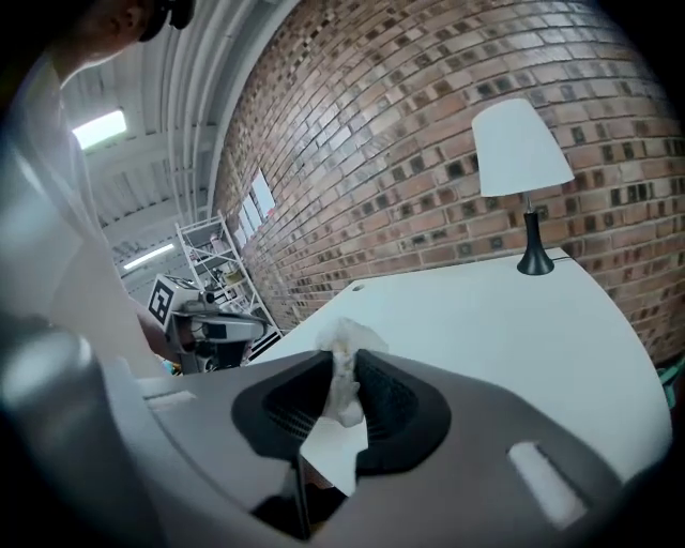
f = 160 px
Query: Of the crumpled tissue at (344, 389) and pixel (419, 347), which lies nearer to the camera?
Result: the crumpled tissue at (344, 389)
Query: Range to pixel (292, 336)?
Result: 49.9 cm
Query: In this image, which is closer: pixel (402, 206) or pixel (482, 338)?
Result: pixel (482, 338)
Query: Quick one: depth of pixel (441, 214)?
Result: 45.6 cm
